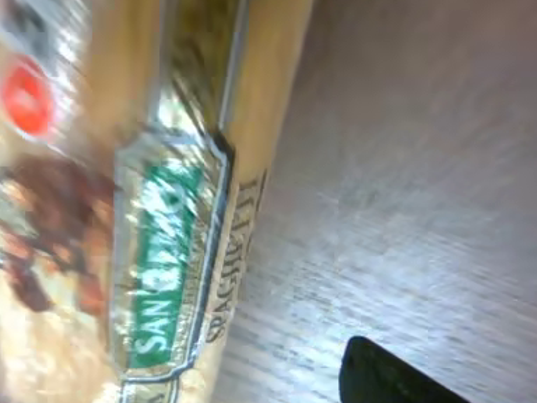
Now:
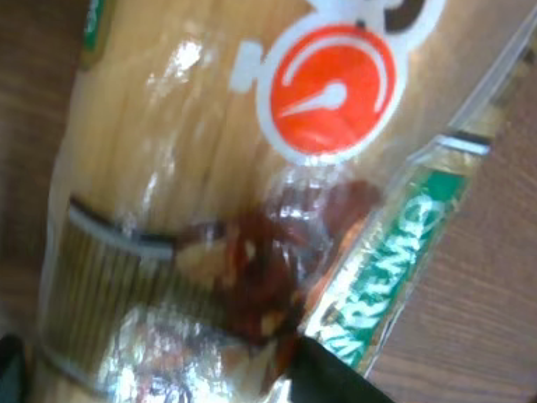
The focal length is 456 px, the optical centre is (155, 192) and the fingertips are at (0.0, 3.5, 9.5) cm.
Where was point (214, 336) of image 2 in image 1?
[36, 246]
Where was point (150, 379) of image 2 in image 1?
[12, 259]
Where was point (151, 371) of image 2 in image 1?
[10, 254]
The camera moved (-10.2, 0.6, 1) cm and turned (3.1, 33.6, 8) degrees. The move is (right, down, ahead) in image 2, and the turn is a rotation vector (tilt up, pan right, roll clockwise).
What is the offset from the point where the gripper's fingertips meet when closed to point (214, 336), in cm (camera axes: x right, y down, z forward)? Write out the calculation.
Same point in image 1: (36, 246)
Lens distortion: small
With the camera's turn undone = (36, 246) rotated by (-3.1, -33.6, -8) degrees = (-341, 350)
Shift in x = -341 - 214 = -555 px
Pixels from centre = -341 - 155 = -496 px
Depth = (focal length · move right - pixels from centre · move ahead) / shift = (456 · (-10.2) - (-496) · 1) / (-555) = (-4651.2 - (-496)) / (-555) = -4155.2 / (-555) = 7.5 cm
Right of the camera = (x - centre x) · depth / focal length = (214 - 155) · 7.5 / 456 = 1.0 cm
Down from the camera = (y - centre y) · depth / focal length = (336 - 192) · 7.5 / 456 = 2.4 cm
Offset = (right, down, depth) - fingertips = (1.0, 2.4, 7.5) - (0.0, 3.5, 9.5) = (1.0, -1.1, -2.0) cm
Between the fingers? no
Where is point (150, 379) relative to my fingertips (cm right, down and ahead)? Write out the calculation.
Same point in image 1: (12, 259)
Lens distortion: small
With the camera's turn undone = (12, 259) rotated by (-3.1, -33.6, -8) degrees = (-390, 381)
Shift in x = -390 - 150 = -540 px
Pixels from centre = -390 - 155 = -545 px
Depth = (focal length · move right - pixels from centre · move ahead) / shift = (456 · (-10.2) - (-545) · 1) / (-540) = (-4651.2 - (-545)) / (-540) = -4106.2 / (-540) = 7.6 cm
Right of the camera = (x - centre x) · depth / focal length = (150 - 155) · 7.6 / 456 = -0.1 cm
Down from the camera = (y - centre y) · depth / focal length = (379 - 192) · 7.6 / 456 = 3.1 cm
Offset = (right, down, depth) - fingertips = (-0.1, 3.1, 7.6) - (0.0, 3.5, 9.5) = (-0.1, -0.4, -1.9) cm
Between the fingers? maybe
